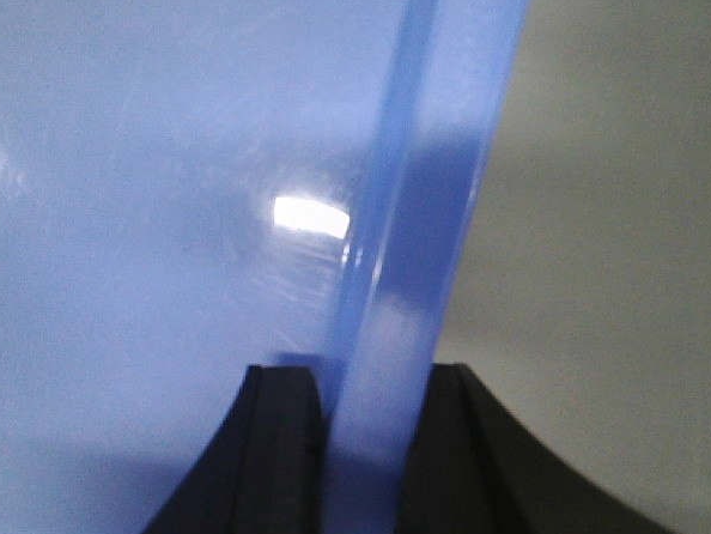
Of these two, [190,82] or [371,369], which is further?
[190,82]

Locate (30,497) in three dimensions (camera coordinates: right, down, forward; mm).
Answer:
(-82, 58, 153)

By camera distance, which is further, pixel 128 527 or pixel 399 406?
pixel 128 527

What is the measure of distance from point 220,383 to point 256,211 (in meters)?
0.045

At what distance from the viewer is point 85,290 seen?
15.0cm

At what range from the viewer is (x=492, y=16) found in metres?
0.093

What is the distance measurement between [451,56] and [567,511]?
68 millimetres

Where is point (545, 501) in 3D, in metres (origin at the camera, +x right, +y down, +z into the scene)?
(0.021, 0.026, 0.068)

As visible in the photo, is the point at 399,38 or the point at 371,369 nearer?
the point at 371,369

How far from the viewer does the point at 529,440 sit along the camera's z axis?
8.2 centimetres

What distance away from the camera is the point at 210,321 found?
15.2 cm

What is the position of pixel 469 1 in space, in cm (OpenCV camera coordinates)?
(1.8, -4.2, 9.3)

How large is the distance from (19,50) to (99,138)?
0.091 ft

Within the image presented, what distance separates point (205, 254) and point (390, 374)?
73 mm

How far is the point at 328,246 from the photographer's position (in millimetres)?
147

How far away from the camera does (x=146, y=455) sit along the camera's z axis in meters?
0.153

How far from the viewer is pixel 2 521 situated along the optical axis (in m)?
0.152

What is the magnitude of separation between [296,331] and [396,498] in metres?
0.063

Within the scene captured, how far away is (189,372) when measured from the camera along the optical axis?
153 mm

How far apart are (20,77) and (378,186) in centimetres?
9.1

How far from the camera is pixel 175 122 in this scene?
144mm
